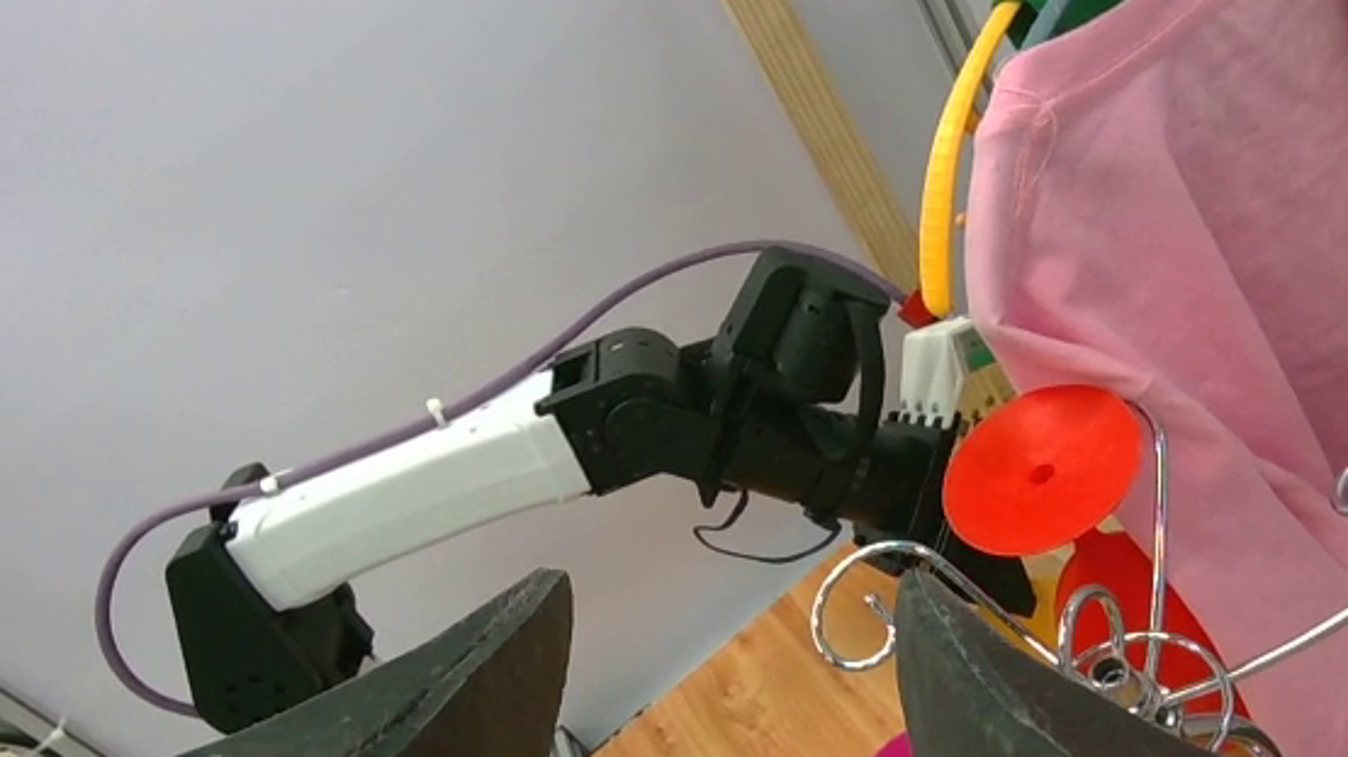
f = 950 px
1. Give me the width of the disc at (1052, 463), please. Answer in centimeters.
7.5 cm
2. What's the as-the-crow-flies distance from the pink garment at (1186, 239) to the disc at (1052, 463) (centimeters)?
9.9 cm
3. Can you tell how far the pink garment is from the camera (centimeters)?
35.1 cm
